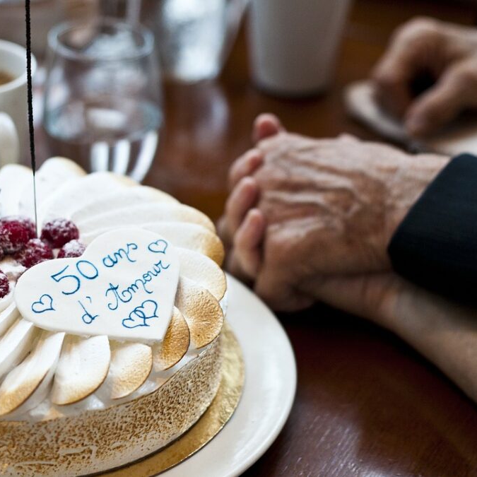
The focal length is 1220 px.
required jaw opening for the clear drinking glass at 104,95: 8 centimetres
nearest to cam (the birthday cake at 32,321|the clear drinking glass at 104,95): The birthday cake
